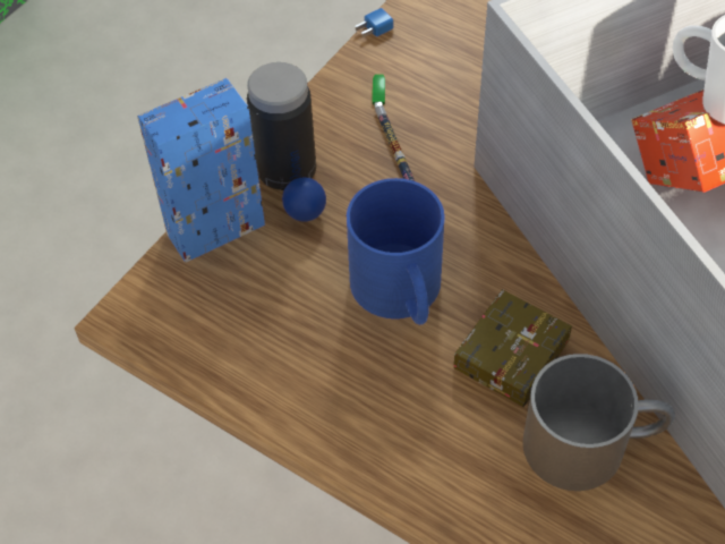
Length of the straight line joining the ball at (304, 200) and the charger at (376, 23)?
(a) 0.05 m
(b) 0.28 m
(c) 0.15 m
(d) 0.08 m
b
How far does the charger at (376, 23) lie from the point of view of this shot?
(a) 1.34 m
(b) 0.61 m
a
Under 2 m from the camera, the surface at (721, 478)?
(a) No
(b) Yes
b
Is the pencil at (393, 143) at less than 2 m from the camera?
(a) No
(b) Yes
b
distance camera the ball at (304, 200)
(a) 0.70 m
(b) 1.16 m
b
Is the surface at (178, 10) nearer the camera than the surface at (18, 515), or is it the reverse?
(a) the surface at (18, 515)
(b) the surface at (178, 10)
a
